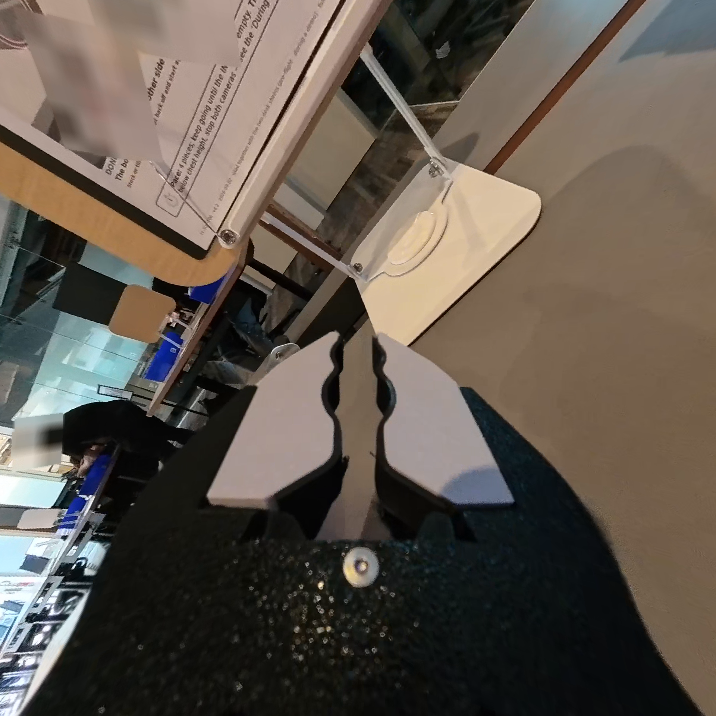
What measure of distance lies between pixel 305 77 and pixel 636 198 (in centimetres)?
22.4

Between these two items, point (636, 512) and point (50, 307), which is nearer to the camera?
point (636, 512)

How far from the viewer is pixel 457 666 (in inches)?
1.57

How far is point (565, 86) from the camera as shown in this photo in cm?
24.8

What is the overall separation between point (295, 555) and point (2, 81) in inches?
12.89

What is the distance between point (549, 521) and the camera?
6.0 cm

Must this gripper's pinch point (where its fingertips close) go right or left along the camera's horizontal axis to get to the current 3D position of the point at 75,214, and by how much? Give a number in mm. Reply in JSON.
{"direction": "left", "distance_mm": 221}

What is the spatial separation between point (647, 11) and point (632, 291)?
9.22 inches

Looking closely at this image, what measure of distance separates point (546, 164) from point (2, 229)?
4574 millimetres

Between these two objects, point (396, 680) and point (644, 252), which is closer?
point (396, 680)

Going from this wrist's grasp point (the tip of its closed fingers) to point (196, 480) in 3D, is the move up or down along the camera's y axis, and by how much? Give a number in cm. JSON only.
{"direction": "down", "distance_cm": 3.6}

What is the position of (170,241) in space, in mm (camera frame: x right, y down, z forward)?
(-159, -99, 255)

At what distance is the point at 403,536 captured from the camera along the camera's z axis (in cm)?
19.2

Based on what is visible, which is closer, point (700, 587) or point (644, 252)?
point (700, 587)

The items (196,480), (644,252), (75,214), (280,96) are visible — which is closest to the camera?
(196,480)

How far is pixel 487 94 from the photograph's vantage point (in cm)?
33.8

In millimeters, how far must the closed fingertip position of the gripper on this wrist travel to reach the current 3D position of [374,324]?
171

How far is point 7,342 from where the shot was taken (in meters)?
3.66

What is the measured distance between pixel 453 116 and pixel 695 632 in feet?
1.59

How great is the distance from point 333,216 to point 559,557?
356.9 centimetres

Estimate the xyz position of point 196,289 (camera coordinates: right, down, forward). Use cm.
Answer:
(-90.7, -38.2, 168.6)

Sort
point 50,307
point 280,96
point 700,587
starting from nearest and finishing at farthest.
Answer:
point 700,587
point 280,96
point 50,307

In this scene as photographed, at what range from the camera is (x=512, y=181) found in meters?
0.25

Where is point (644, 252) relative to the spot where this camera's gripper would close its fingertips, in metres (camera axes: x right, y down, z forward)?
(0.147, -0.045, 0.011)

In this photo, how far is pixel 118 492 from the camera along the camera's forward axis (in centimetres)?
268.0

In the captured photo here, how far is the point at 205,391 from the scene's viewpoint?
4576 mm

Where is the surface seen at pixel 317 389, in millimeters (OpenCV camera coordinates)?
(-13, 10, 94)
